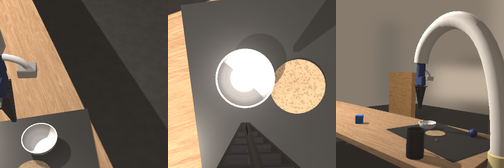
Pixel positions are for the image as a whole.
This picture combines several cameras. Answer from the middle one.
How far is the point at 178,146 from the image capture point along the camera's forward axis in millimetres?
259

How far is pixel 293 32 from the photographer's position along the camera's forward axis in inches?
10.38

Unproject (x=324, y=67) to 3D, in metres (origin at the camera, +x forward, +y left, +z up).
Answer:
(0.275, -0.130, 0.030)

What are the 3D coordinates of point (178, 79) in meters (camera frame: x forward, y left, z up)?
(0.250, 0.140, 0.008)

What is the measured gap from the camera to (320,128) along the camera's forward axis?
0.28 m

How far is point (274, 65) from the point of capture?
0.27 m

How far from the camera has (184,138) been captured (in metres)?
0.26

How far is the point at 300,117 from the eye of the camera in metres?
0.28

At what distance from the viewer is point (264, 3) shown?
0.25 meters

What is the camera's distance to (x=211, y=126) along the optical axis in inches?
10.25

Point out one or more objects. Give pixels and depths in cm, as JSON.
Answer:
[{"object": "bowl", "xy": [245, 78], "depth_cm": 25.6}, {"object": "coaster", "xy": [298, 86], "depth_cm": 26.8}]

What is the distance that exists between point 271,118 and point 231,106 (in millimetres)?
80
